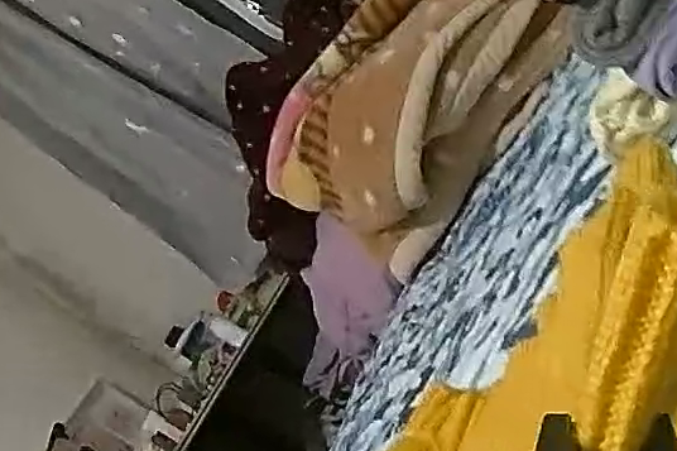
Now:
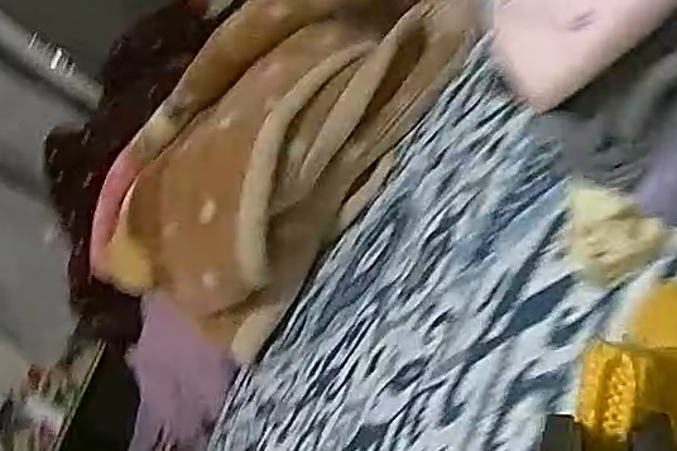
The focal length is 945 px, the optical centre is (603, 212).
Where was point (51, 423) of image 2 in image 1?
[233, 343]
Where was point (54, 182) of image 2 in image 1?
[235, 112]
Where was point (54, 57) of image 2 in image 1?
[246, 5]
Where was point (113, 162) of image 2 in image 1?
[287, 93]
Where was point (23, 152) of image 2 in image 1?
[210, 88]
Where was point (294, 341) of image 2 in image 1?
[443, 261]
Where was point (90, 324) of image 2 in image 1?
[270, 248]
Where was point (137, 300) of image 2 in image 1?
[310, 222]
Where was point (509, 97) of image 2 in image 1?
hidden
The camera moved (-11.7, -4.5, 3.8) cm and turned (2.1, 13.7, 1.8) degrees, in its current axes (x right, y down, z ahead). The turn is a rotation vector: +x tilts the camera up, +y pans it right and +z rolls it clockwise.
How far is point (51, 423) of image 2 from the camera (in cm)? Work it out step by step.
In image 1: (233, 343)
Lens distortion: too large to triangulate
Depth by eye ~ 164.4 cm
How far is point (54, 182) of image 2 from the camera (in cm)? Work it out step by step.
In image 1: (235, 112)
Lens distortion: too large to triangulate
Depth by eye ~ 123.1 cm
